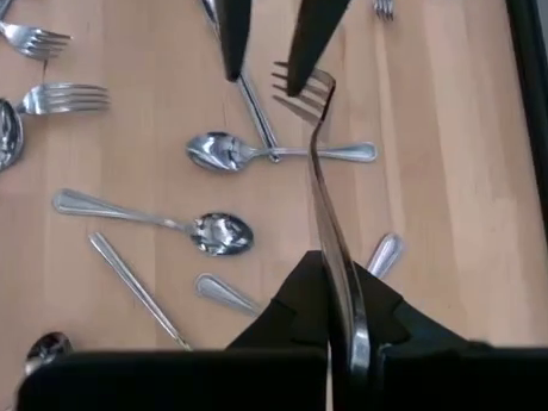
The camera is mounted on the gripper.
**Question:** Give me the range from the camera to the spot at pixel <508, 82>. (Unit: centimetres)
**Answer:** About 40.6 cm

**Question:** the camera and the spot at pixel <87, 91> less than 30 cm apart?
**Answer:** No

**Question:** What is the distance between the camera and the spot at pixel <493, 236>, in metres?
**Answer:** About 0.377 m

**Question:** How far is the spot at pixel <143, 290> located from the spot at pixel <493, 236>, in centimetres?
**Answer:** About 33.6 cm

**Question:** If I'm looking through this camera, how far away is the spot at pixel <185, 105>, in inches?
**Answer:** About 14.7 in

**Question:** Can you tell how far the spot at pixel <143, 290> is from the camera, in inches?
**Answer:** About 13.4 in

